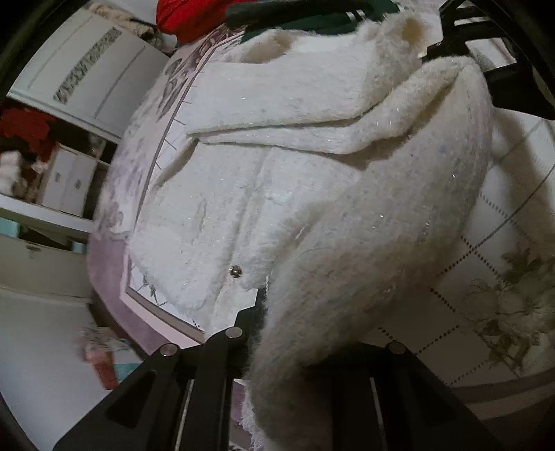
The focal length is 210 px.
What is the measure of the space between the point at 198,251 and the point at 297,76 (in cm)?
27.0

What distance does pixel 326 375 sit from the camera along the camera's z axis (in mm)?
60

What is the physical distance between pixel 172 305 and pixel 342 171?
0.294 metres

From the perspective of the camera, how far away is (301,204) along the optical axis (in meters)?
0.206

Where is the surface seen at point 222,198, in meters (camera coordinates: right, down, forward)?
(-0.073, -0.046, 0.262)

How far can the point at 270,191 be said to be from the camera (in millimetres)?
230

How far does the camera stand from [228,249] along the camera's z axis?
243 millimetres

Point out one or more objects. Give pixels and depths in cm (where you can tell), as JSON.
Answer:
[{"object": "white fuzzy jacket", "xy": [278, 194], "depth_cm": 22.3}, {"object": "bed", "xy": [513, 215]}]

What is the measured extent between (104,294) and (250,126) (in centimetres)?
62.2

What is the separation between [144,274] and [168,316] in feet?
0.344

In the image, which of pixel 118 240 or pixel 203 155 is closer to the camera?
pixel 203 155

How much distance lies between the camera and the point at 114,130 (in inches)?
39.64

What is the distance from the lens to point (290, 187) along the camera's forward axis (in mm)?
216

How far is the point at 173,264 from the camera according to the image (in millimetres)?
284

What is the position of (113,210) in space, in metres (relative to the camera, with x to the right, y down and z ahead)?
(-0.519, -0.077, 0.511)

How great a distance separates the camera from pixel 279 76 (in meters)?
0.247

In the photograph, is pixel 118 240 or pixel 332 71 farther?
pixel 118 240
